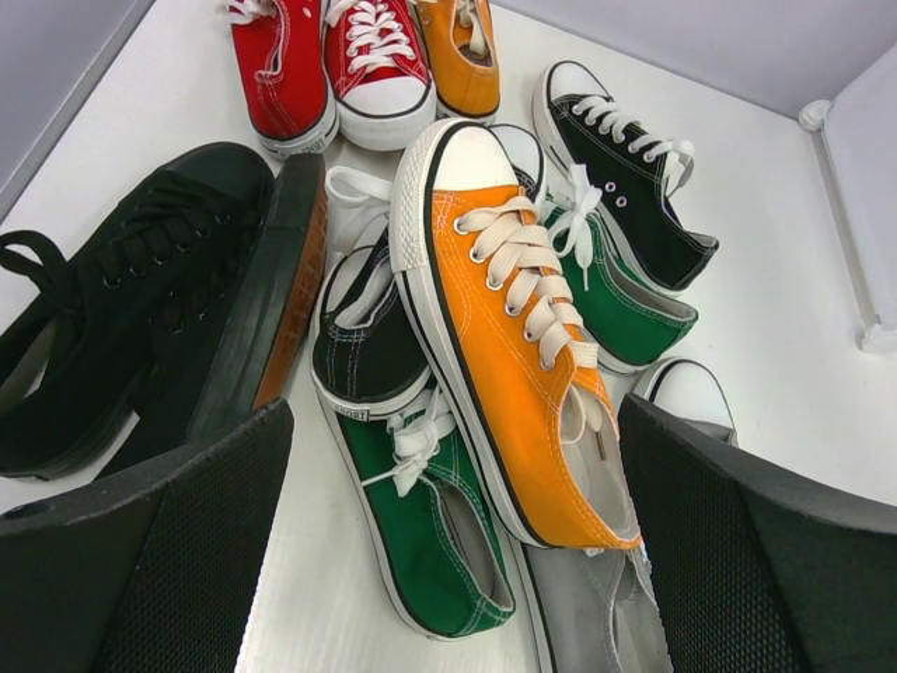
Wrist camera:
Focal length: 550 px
<question>Between the larger all-black shoe at (140, 307) and the green sneaker at (421, 534), which sits closer to the robot's fingertips?</question>
<answer>the green sneaker</answer>
<question>To get to the green sneaker at (421, 534), what vertical direction in the photo does the black sneaker at (617, 198) need to move in?</question>
<answer>down</answer>
<question>Is it at most 200 millimeters in a straight line from the gripper's fingertips to the orange sneaker at (512, 349)?</question>
<answer>yes</answer>
<question>Moving the green sneaker at (421, 534) horizontally to reach the black sneaker at (617, 198): right or left?</question>
<answer>right</answer>
<question>The black sneaker at (617, 198) is the target. Does the orange sneaker at (512, 349) need to go farther from the camera or closer to it to reach it? Answer with one word.</question>
<answer>farther</answer>
